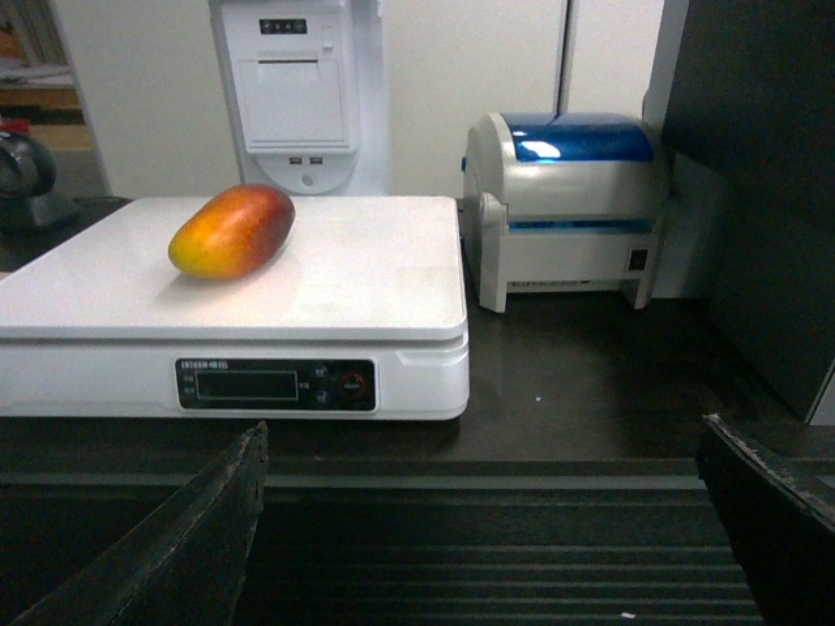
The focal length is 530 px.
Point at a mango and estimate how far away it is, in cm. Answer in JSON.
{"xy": [239, 228], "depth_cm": 37.0}
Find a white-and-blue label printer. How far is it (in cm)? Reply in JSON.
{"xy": [566, 189], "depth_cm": 46.6}
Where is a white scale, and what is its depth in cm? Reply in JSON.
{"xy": [146, 351], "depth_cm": 34.3}
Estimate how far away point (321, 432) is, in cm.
37.5
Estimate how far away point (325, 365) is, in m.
0.343
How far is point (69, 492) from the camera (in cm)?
35.6
